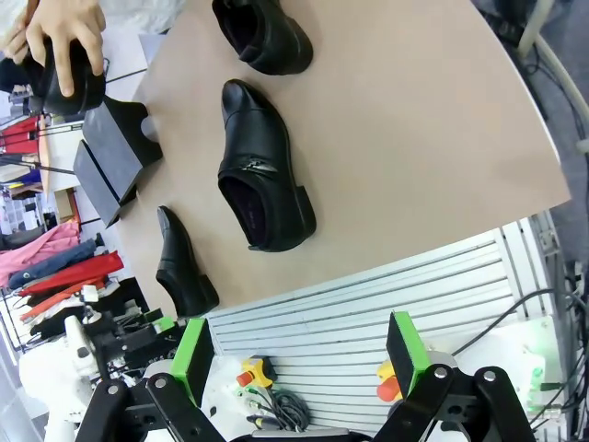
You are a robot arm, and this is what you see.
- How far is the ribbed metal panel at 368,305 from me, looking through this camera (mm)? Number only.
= 628
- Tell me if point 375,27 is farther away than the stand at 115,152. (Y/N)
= N.
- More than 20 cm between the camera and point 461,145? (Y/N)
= Y.
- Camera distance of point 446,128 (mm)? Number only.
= 320
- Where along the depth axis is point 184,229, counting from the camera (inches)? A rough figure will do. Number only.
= 29
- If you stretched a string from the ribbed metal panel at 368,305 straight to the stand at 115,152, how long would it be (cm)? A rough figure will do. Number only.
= 68
